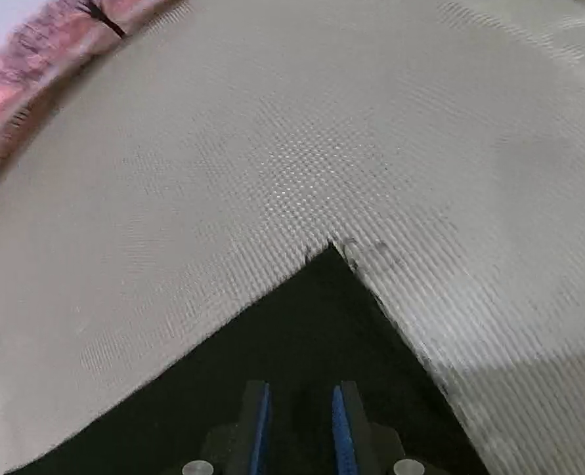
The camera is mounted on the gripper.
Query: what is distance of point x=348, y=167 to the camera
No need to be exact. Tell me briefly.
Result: That's 163 mm.
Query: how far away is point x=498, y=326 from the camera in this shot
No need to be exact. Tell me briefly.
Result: It's 115 mm away.
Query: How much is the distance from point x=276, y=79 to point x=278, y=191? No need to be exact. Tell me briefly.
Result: roughly 69 mm
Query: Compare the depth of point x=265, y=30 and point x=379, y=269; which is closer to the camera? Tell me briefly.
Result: Closer: point x=379, y=269
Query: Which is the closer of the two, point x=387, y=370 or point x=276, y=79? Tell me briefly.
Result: Looks like point x=387, y=370.
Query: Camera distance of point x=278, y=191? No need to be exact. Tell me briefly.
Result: About 173 mm from the camera.
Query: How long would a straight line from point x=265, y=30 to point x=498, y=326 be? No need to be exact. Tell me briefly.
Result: The distance is about 206 mm.
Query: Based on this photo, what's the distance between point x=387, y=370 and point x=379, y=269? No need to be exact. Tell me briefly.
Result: Close to 36 mm.
